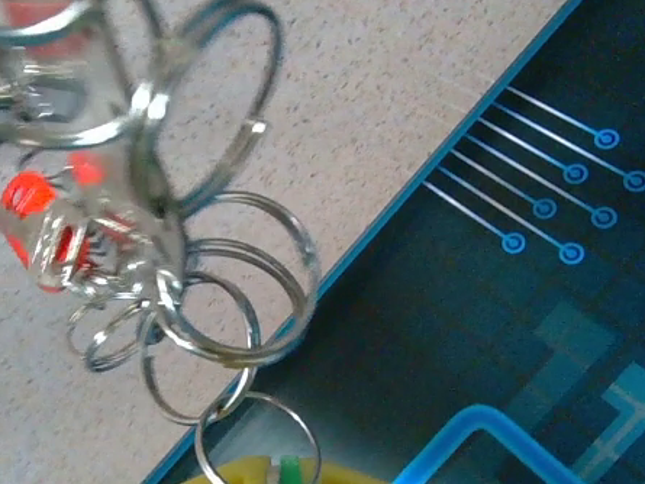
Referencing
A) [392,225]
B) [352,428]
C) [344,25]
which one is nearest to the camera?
[344,25]

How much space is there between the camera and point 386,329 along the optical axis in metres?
0.48

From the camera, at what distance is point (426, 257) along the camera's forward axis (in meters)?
0.49

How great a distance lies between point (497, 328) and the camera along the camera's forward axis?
45.3cm

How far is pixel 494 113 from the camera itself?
20.47 inches

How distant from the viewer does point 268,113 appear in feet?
1.05

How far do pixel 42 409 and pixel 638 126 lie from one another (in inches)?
19.08

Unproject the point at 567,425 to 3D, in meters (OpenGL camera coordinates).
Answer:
(0.175, -0.132, -0.413)

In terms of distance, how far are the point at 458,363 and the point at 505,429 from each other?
6.0 centimetres

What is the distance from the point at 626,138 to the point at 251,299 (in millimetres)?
324

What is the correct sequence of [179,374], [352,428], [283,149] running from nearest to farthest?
[283,149], [179,374], [352,428]

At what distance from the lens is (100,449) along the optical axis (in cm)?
39.5

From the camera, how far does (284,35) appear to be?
0.30m

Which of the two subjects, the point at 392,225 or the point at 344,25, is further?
the point at 392,225

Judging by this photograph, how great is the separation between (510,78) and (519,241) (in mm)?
150

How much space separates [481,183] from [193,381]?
0.29 meters

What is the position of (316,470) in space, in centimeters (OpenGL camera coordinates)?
(-0.1, -3.3, -8.1)

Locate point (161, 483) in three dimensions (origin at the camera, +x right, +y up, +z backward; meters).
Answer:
(-0.151, -0.227, -0.510)

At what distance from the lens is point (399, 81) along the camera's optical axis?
0.39 meters

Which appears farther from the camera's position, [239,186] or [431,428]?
[431,428]

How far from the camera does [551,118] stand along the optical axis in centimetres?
50.0

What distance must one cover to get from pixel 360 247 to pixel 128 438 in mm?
248

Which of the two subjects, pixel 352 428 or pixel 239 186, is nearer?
pixel 239 186
